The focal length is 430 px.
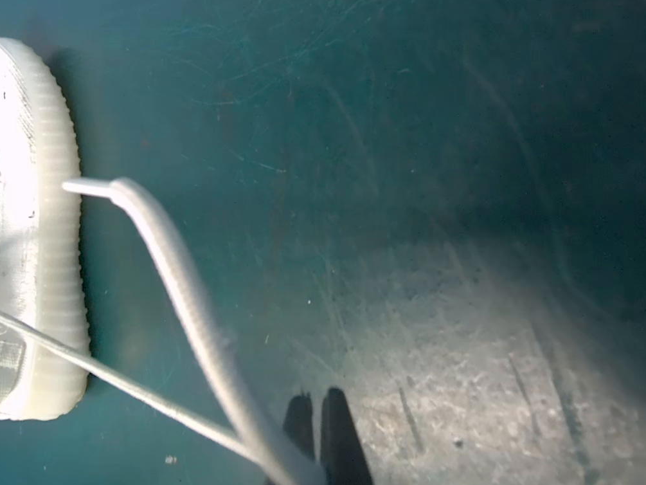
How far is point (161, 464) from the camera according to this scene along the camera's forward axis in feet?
0.82

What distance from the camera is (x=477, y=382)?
0.458ft

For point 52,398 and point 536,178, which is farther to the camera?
point 52,398

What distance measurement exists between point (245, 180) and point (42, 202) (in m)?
0.16

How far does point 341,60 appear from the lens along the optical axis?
14.6cm

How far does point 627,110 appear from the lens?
0.10m

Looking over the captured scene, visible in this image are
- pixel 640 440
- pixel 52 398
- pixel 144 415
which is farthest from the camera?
pixel 52 398

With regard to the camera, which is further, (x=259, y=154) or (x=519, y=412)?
(x=259, y=154)

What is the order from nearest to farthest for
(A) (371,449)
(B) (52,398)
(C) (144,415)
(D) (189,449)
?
(A) (371,449), (D) (189,449), (C) (144,415), (B) (52,398)

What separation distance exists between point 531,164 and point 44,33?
12.21 inches

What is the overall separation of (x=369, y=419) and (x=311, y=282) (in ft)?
0.16

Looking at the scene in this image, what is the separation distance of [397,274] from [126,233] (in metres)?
0.17

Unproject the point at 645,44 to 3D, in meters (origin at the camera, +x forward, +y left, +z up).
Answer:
(0.100, -0.077, 0.044)

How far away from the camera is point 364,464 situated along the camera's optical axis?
7.9cm

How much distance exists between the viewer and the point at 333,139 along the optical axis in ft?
0.50

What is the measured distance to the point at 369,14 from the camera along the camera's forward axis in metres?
0.14

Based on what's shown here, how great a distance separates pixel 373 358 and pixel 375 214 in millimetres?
48

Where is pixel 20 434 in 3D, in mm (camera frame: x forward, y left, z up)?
(377, 249, -144)

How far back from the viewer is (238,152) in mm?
182

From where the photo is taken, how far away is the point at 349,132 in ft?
0.49

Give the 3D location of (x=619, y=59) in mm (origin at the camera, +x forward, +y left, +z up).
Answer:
(103, -73, 42)

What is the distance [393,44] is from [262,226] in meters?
0.09
